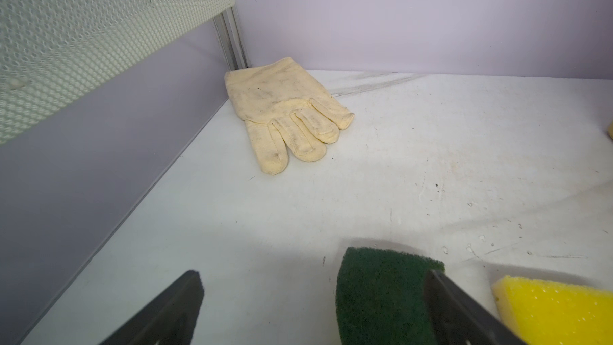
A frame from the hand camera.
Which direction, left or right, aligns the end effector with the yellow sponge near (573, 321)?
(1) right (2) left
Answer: 1
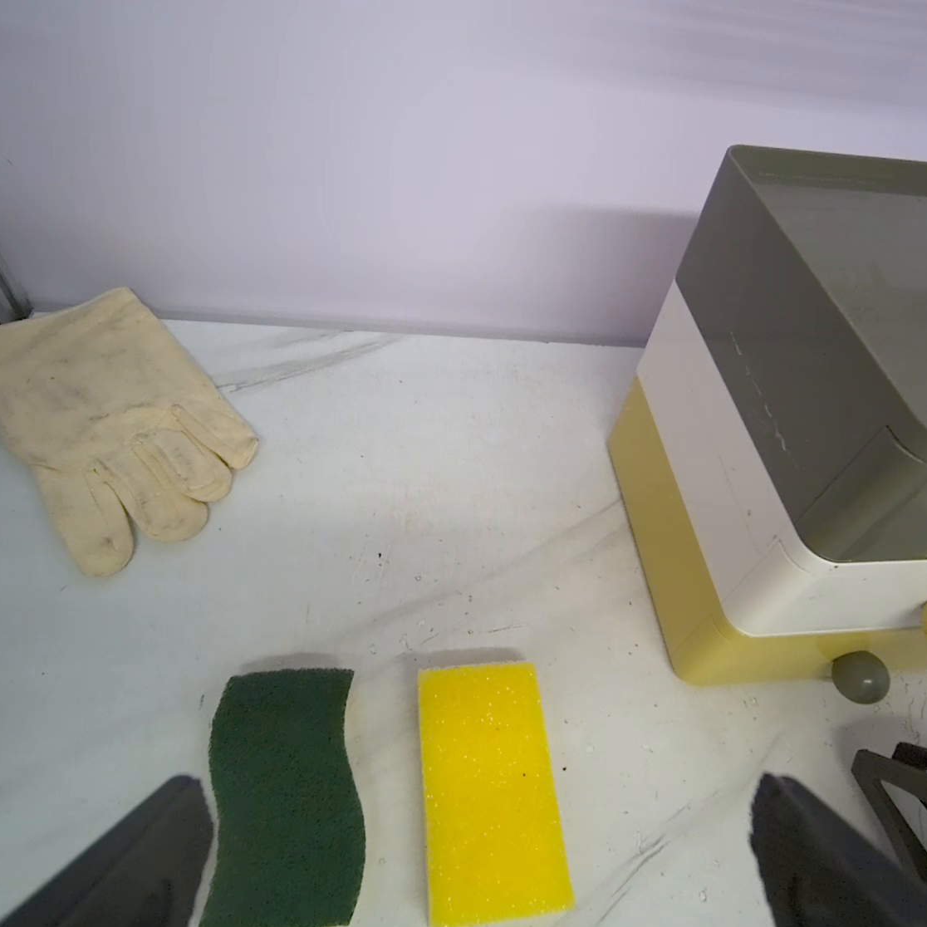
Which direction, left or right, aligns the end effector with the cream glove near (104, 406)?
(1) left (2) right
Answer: 1
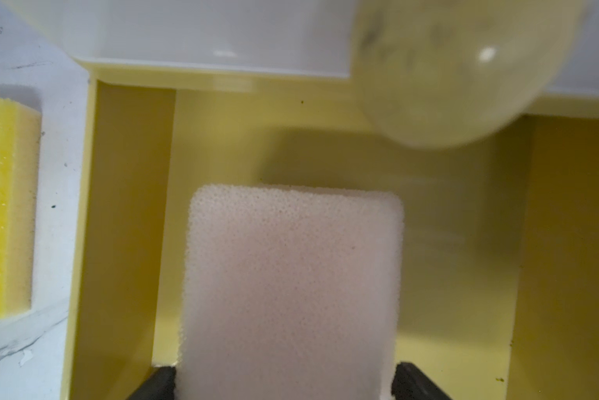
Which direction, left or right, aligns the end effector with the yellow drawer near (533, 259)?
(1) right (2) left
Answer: 1
